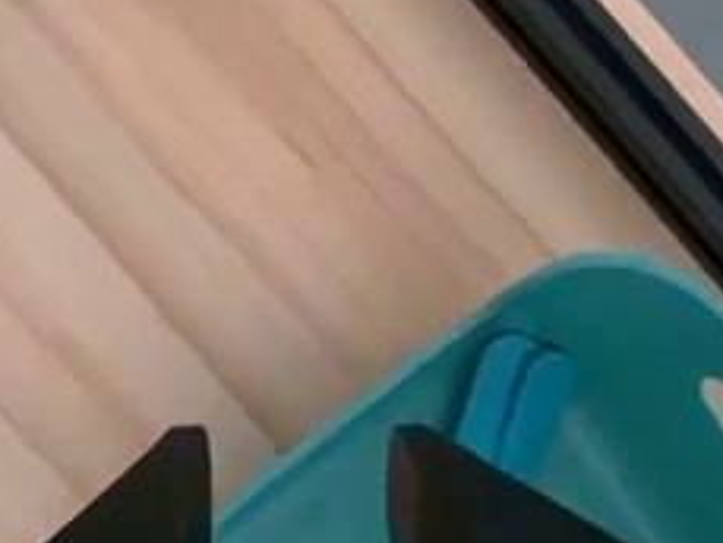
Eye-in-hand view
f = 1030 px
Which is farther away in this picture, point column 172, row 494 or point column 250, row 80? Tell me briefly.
point column 250, row 80
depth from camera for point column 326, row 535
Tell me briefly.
Somewhere near 289 millimeters.
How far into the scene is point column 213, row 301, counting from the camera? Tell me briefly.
290 millimeters or so.
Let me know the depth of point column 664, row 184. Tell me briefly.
Estimated at 312 millimeters.
